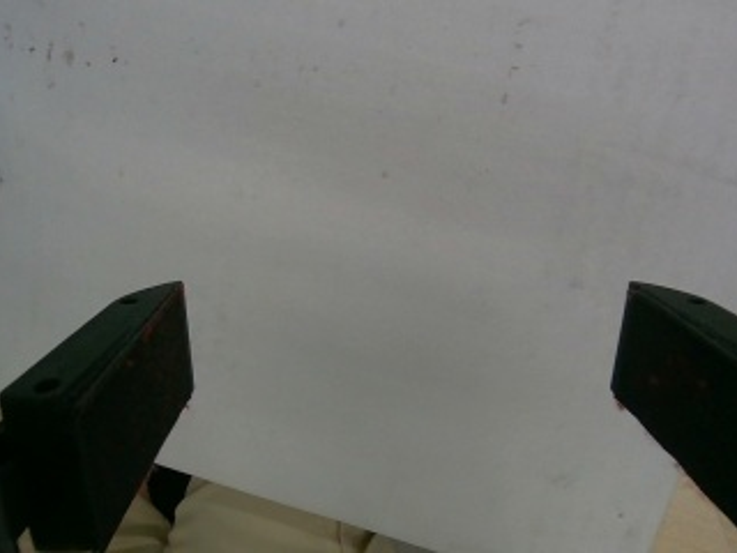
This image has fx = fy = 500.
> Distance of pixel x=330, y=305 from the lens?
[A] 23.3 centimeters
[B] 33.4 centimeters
[A]
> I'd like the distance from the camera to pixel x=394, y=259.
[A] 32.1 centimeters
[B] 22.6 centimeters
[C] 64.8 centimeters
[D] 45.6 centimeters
[B]
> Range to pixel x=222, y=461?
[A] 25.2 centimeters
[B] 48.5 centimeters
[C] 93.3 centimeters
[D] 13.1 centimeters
[A]
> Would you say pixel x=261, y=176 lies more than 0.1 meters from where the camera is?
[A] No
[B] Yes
[B]
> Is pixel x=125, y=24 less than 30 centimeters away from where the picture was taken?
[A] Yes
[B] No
[A]
